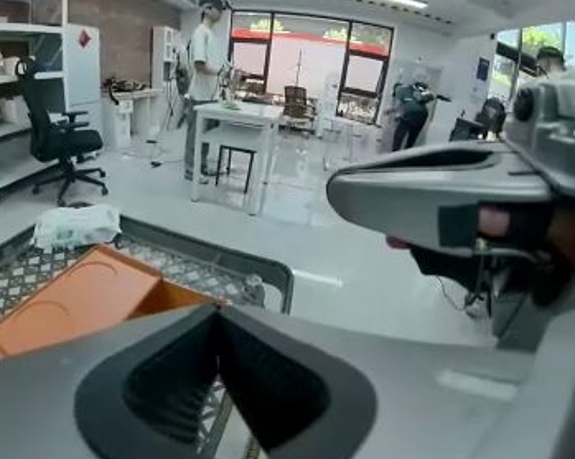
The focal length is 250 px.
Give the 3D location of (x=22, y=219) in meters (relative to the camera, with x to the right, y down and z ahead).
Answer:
(-1.804, 0.021, 1.106)

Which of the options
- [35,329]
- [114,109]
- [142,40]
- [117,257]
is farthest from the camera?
[142,40]

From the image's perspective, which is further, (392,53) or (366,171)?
(392,53)

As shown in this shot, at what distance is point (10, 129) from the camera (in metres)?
1.033

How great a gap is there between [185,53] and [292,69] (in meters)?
3.529

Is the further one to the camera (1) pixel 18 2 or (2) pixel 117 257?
(1) pixel 18 2

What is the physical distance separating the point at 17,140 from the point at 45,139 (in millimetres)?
961

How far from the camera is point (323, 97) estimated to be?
4.661 metres

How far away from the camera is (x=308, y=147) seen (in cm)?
410.6

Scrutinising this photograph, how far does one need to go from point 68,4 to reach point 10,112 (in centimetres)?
171.8

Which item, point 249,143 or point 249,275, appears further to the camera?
point 249,143

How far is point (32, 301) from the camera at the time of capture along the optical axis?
22.4cm

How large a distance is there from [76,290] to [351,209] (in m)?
0.367

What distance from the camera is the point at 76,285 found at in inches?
10.95

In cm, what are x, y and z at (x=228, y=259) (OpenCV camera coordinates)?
(-12.6, 6.7, 53.7)

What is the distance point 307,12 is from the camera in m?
3.816

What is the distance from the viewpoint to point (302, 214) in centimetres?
219.3

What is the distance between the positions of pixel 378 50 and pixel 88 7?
204.78 inches

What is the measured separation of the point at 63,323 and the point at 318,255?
1629 millimetres

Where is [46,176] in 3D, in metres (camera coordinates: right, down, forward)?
(-2.172, -0.409, 1.547)

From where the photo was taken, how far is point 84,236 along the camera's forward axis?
0.405 m

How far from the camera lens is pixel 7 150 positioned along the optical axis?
132.3 cm

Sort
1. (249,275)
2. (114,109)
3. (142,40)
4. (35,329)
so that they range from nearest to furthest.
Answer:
(35,329) < (249,275) < (114,109) < (142,40)
